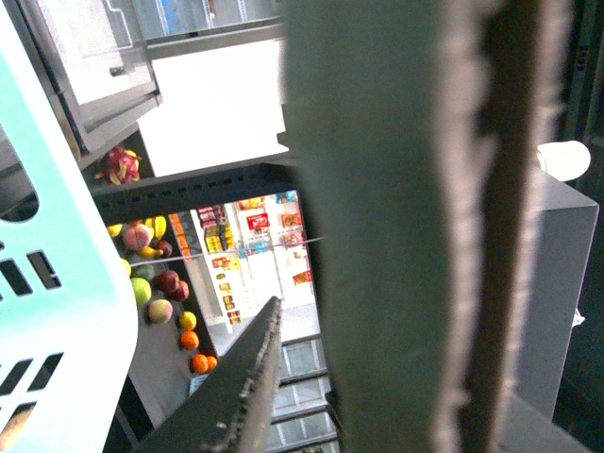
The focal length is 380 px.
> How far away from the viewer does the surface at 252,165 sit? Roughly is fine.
Approximately 0.62 m.
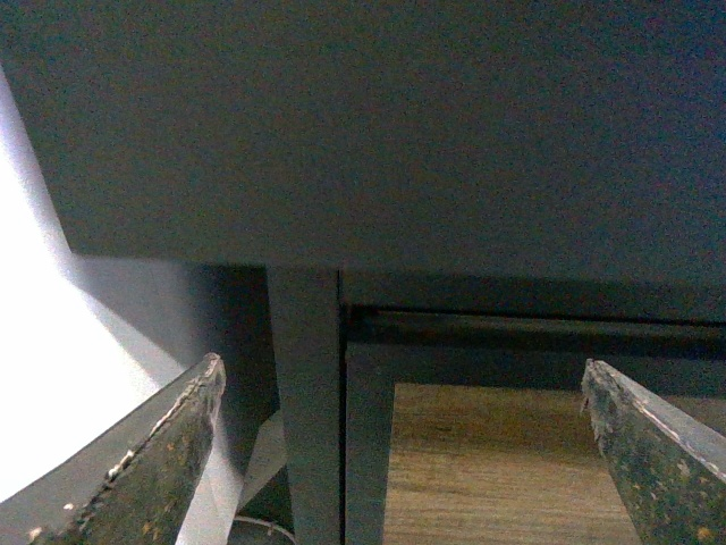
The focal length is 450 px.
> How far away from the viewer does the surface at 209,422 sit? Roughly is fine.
Approximately 0.09 m.
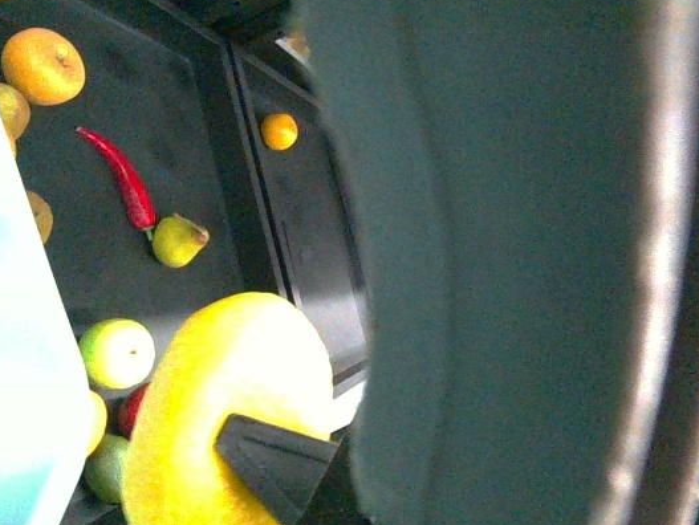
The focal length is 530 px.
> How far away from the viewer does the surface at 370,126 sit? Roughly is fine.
Approximately 0.06 m.
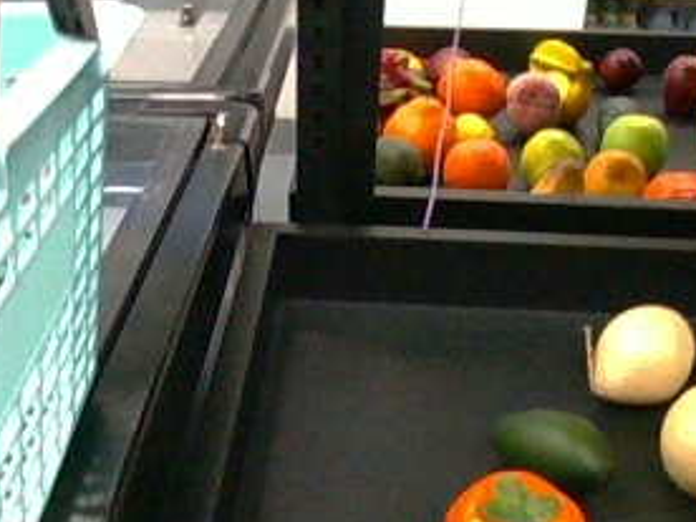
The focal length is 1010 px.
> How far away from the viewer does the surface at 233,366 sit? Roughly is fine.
Approximately 0.72 m.
